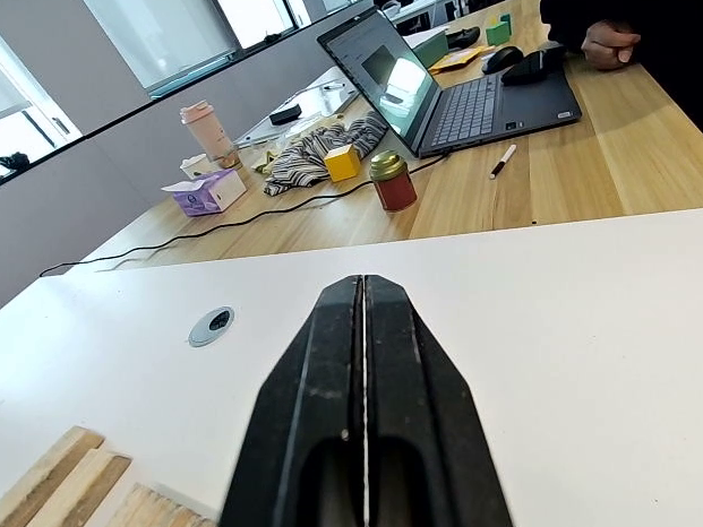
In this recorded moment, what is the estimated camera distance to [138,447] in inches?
12.28

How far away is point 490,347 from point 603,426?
0.266ft

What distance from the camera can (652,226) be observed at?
0.917ft

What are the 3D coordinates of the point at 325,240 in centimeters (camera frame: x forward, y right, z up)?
(50.4, -3.8, 3.4)

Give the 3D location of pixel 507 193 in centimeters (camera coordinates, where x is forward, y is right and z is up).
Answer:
(41.2, 18.7, 8.3)

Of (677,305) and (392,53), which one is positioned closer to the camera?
(677,305)

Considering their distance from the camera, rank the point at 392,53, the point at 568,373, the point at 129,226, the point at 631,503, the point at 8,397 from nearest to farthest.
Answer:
1. the point at 631,503
2. the point at 568,373
3. the point at 8,397
4. the point at 392,53
5. the point at 129,226

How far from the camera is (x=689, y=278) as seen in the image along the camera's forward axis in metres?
0.234

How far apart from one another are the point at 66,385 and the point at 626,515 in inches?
22.72

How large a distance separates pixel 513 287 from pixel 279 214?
0.457 meters

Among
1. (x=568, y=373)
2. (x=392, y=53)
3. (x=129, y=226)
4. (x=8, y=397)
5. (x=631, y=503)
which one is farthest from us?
(x=129, y=226)

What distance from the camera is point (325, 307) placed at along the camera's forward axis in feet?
0.248

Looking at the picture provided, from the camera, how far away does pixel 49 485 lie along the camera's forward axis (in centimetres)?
28.5

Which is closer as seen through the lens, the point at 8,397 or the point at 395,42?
the point at 8,397

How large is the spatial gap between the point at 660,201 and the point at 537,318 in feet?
0.595

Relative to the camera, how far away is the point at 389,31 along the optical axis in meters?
0.719

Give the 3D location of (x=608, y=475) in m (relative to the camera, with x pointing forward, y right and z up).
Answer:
(0.170, 0.132, -0.110)

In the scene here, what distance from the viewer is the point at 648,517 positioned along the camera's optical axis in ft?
0.497

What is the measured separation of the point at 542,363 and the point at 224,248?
0.530 metres

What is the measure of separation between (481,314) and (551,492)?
0.131 metres

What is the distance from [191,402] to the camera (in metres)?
0.331

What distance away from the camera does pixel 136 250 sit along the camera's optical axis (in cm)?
78.0

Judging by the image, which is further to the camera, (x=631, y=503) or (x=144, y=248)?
(x=144, y=248)
